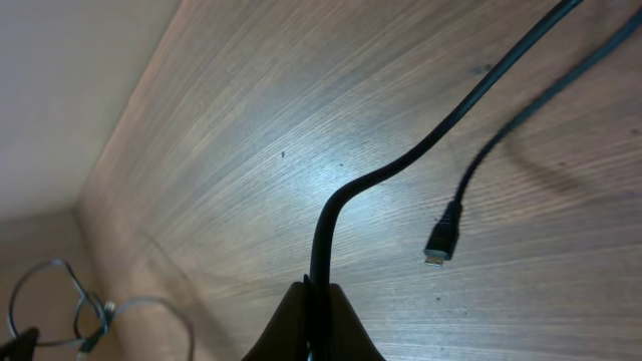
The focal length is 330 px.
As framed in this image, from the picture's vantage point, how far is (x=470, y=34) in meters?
0.220

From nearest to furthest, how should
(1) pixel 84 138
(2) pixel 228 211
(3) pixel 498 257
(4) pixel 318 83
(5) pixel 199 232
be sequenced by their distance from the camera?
(3) pixel 498 257, (4) pixel 318 83, (2) pixel 228 211, (5) pixel 199 232, (1) pixel 84 138

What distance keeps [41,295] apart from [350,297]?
3.183 ft

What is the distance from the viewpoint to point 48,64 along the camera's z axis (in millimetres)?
439

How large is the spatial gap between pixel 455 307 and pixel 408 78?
0.189 m

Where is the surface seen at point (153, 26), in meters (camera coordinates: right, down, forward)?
(-0.229, -0.215, 0.452)

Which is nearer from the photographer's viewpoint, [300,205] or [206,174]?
[300,205]

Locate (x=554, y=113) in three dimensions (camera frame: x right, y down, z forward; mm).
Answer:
(147, -41, 200)

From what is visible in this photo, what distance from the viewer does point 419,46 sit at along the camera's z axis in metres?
0.243

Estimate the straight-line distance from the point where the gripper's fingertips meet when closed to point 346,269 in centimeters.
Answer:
24.7

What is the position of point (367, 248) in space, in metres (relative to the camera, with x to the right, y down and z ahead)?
(0.048, 0.065, 0.311)

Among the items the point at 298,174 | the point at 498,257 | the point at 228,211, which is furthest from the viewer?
the point at 228,211

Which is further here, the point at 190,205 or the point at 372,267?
the point at 190,205

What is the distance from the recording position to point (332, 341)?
0.063 meters

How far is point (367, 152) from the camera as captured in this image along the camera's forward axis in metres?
0.291

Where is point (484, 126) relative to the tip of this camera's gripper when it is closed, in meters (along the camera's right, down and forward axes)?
(0.117, -0.072, 0.132)

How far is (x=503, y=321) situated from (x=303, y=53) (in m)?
0.285

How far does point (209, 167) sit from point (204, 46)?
0.160 meters

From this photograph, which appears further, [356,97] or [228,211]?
[228,211]

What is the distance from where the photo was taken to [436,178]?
25.5cm

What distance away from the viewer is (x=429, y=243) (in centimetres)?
26.3

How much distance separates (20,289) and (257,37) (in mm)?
986

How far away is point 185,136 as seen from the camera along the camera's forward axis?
48.4cm

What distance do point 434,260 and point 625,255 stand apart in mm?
117

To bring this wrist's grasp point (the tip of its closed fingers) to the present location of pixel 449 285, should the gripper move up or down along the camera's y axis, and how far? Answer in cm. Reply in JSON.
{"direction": "down", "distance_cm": 5.2}

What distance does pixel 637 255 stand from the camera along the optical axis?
18.8 centimetres

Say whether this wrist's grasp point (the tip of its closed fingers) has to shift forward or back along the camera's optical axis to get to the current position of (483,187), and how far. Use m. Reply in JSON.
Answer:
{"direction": "forward", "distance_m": 0.140}
